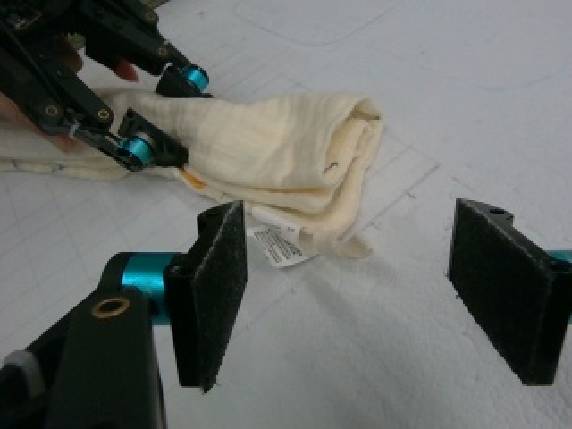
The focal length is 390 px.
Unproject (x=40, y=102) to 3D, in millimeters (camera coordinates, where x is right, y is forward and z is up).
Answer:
(-116, 190, 53)

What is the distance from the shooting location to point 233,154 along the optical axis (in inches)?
7.94

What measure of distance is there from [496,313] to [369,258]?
0.088 meters

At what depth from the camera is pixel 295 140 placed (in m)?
0.193

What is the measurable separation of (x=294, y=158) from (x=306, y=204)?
0.080ft

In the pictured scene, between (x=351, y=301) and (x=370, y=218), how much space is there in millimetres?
42

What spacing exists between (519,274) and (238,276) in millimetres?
61

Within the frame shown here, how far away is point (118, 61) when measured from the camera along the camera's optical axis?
0.809ft

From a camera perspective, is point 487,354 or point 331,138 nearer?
point 487,354

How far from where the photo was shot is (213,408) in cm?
14.5

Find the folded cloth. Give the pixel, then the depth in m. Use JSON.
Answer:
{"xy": [272, 151], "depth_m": 0.196}

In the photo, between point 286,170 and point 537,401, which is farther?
point 286,170

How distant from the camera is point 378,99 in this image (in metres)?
0.230

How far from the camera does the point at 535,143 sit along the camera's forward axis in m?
0.181

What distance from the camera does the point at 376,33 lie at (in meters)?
0.271

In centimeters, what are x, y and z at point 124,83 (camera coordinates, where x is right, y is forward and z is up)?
(-13.0, 32.0, 10.6)

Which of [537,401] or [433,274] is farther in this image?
[433,274]

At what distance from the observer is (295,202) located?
0.607 feet

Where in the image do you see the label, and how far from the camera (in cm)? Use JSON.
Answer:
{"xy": [276, 243], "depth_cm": 18.4}
